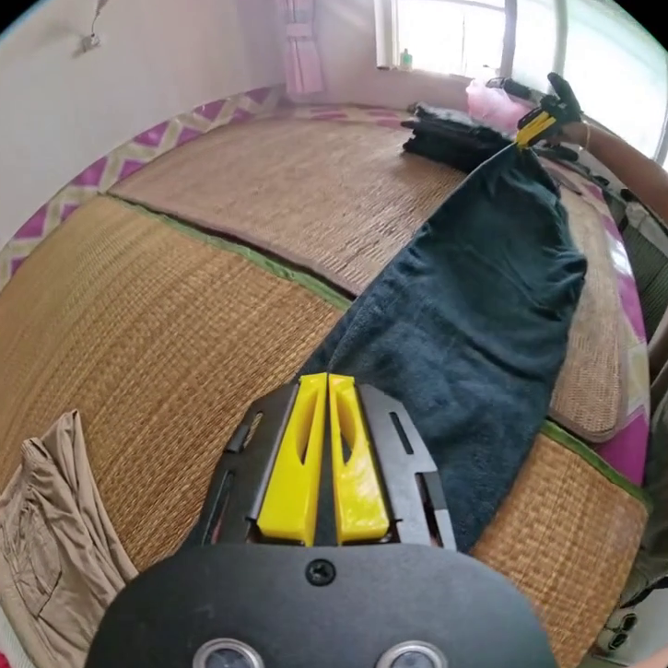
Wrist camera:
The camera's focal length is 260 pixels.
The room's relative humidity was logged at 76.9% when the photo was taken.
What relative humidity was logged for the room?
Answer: 76.9%
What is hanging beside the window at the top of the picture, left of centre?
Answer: It is a pink curtain.
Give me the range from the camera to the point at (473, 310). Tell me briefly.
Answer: Roughly 440 mm.
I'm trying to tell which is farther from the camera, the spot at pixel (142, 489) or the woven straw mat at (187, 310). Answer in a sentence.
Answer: The woven straw mat at (187, 310) is further away.
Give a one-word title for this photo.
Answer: Folding
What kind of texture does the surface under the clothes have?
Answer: It has a woven, straw-like texture.
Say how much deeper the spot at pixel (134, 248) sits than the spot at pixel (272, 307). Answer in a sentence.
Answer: I'd say 211 mm.
